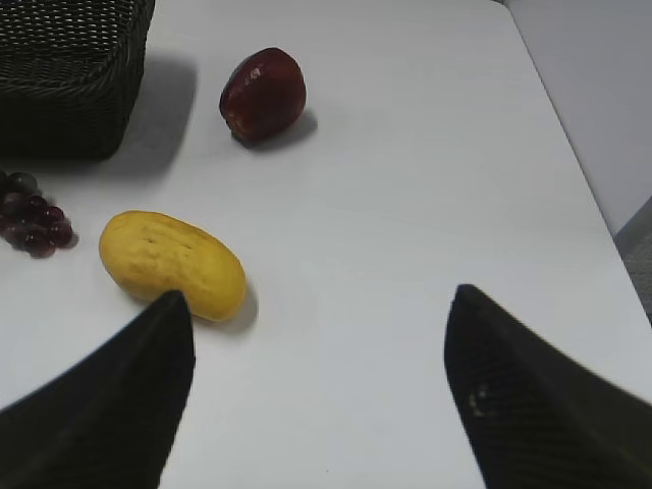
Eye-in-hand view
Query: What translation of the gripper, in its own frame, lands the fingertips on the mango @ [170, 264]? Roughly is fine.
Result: It's 0.10 meters left, 0.09 meters down and 0.20 meters forward.
